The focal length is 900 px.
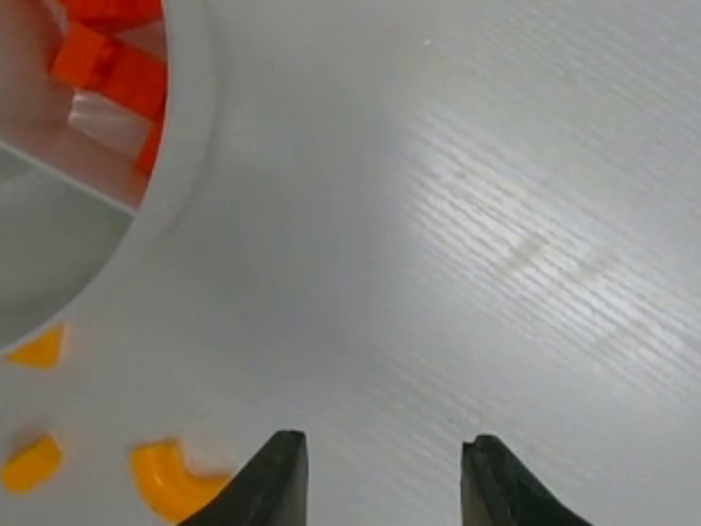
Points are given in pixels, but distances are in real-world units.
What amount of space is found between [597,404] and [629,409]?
0.039 feet

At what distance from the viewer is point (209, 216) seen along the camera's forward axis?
11.90 inches

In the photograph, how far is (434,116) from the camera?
29.7cm

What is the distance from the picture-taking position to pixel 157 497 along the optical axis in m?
0.31

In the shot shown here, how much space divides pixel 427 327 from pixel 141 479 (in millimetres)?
113

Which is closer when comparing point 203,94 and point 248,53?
point 203,94

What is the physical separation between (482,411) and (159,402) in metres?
0.11

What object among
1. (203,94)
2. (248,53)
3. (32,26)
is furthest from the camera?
(248,53)

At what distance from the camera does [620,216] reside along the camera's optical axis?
30.1 cm

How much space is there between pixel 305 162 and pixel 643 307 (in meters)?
0.13

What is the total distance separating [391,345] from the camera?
1.011 feet

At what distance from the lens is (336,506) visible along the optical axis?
0.32 meters

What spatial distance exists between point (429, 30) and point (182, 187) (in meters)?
0.09

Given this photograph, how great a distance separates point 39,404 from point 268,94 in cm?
13.3

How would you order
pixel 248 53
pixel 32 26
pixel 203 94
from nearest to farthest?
pixel 32 26 → pixel 203 94 → pixel 248 53

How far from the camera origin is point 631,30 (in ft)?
0.96

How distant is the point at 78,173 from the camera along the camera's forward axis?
0.694 feet

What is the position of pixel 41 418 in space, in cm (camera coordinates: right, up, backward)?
(-10.7, -5.4, -31.3)

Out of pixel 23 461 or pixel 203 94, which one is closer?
pixel 203 94

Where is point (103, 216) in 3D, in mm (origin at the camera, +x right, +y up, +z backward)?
(-82, 15, -302)

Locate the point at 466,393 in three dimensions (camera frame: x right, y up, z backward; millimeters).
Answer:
(41, -46, -311)

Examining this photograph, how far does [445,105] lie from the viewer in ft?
0.97
